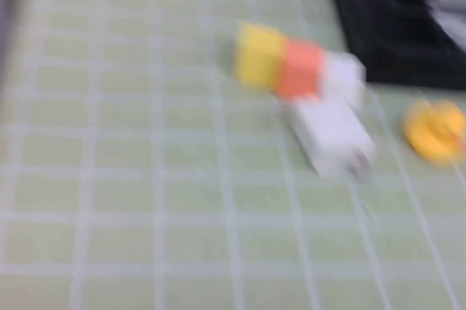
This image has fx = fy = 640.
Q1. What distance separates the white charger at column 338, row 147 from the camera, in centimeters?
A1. Estimated at 47.7 centimeters.

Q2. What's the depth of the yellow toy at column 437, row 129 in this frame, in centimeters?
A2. Depth: 51.1 centimeters.

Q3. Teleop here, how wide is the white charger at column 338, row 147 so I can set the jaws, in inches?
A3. Maybe 1.9 inches.

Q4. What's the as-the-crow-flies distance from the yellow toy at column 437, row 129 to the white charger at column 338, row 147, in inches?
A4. 3.5 inches

